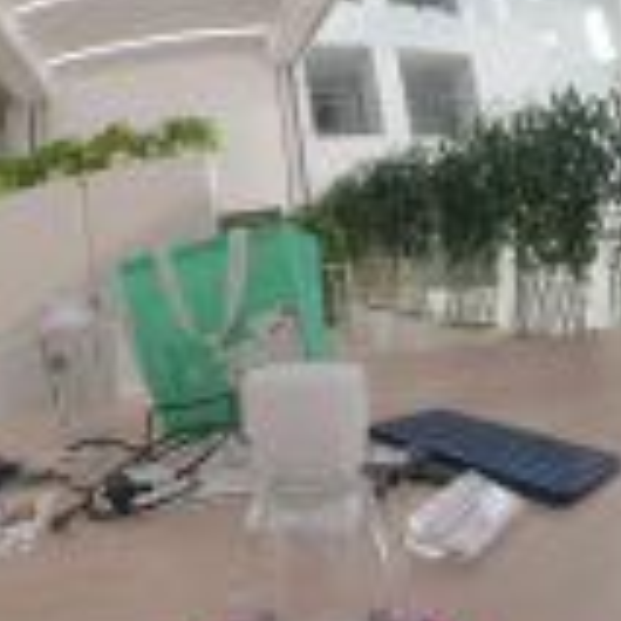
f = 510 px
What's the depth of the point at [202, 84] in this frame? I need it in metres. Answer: 7.06 m
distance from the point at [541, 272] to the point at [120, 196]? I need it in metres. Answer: 2.50 m
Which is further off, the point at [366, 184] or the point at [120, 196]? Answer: the point at [366, 184]
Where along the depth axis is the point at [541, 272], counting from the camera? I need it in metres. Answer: 2.85 m
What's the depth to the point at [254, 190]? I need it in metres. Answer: 7.24 m
